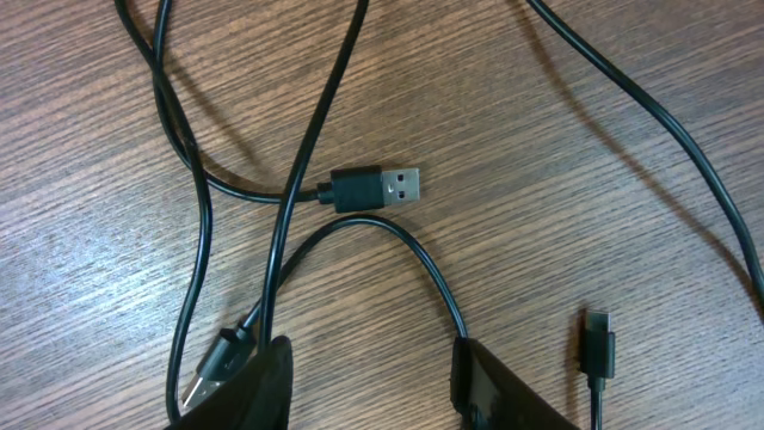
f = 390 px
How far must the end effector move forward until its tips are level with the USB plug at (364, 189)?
About 5.0 centimeters
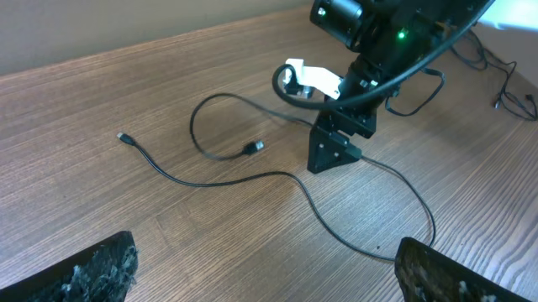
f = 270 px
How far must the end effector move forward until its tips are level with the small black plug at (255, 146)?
About 30.1 centimeters
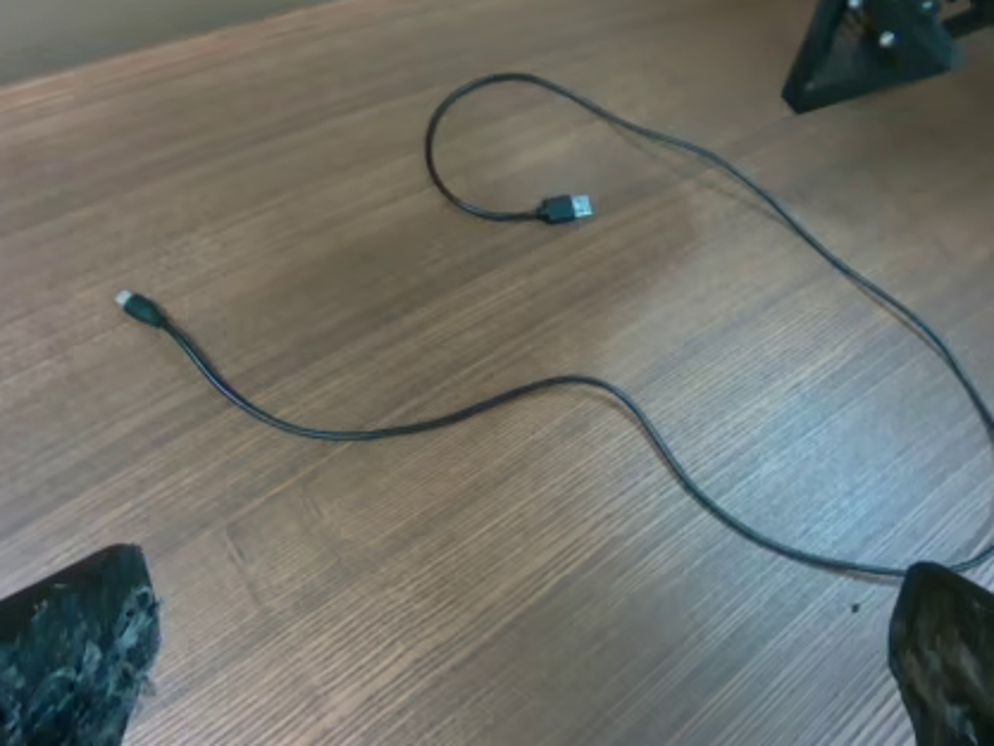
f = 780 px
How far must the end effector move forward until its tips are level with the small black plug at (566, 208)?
About 37.2 centimeters
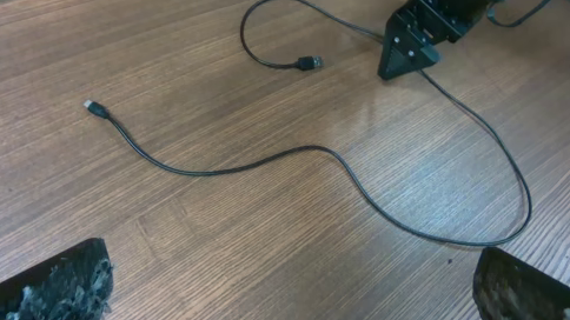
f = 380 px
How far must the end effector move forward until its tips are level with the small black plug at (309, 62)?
About 37.2 centimeters
